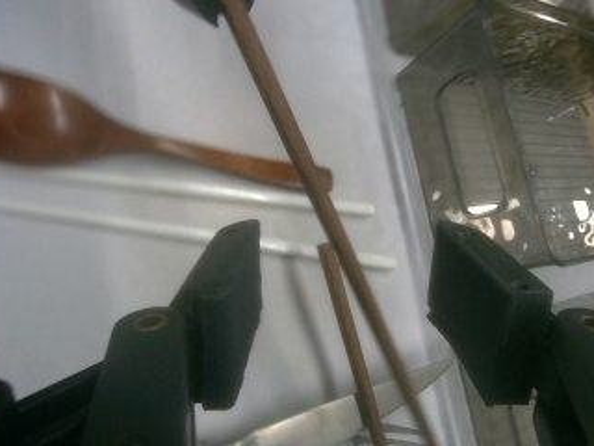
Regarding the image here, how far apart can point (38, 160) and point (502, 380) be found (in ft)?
0.59

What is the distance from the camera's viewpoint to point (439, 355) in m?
0.24

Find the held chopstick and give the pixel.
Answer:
(307, 175)

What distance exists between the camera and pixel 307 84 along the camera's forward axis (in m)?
0.25

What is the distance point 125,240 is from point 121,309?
0.099 feet

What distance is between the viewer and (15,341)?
0.513 feet

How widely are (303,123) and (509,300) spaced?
19.0 cm

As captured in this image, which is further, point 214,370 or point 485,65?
point 485,65

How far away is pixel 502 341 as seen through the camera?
0.227ft

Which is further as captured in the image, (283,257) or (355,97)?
(355,97)

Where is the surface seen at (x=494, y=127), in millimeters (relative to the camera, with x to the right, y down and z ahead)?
(107, -52, 215)

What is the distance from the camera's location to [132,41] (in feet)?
0.67

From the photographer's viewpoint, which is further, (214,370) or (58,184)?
(58,184)

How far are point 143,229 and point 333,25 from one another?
186 mm

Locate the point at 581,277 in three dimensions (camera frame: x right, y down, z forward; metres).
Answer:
(0.239, 0.046, 0.328)

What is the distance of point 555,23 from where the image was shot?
0.25 m

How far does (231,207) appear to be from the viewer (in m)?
0.21

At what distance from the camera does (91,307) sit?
0.17m
